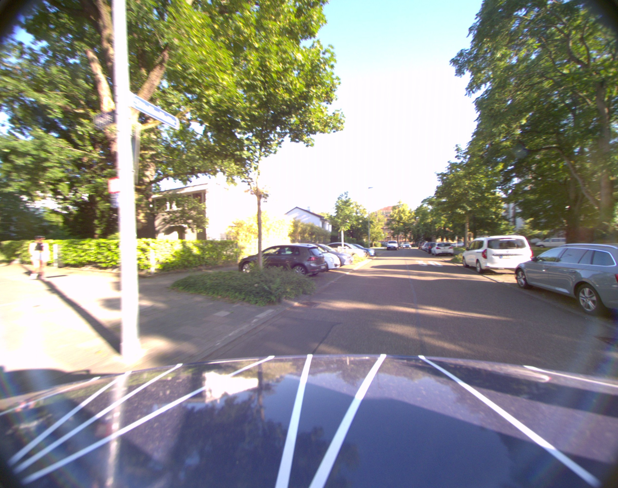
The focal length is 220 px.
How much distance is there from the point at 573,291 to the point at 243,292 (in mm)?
7989

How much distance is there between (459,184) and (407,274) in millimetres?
8843

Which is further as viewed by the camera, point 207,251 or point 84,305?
point 207,251

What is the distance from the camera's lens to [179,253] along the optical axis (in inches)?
402

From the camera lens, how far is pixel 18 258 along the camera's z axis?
597 inches

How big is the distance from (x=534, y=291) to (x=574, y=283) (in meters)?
2.67

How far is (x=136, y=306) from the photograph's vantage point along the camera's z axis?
5.62m

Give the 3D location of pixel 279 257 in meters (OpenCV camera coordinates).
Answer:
(-1.32, 0.49, 9.28)

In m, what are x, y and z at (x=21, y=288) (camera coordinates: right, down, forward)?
(-10.51, 1.52, 7.90)

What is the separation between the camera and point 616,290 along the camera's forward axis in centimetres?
397

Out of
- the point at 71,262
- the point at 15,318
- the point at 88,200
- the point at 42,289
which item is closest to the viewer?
the point at 15,318

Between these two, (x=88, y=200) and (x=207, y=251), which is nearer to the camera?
(x=207, y=251)

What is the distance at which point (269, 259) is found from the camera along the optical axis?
9473mm

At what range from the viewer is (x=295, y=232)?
20706mm

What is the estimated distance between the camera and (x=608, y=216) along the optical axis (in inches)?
590

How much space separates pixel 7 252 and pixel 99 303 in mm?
18194

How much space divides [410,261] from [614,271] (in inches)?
546

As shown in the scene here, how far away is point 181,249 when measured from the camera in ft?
33.0

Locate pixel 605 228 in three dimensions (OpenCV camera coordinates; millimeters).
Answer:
(20437, -1237, 15041)

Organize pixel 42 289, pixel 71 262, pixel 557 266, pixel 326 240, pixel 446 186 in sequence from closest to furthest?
pixel 557 266
pixel 42 289
pixel 71 262
pixel 446 186
pixel 326 240

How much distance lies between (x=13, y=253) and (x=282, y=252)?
19.7m

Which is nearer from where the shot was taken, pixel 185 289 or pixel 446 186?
pixel 185 289

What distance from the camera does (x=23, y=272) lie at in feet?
39.5
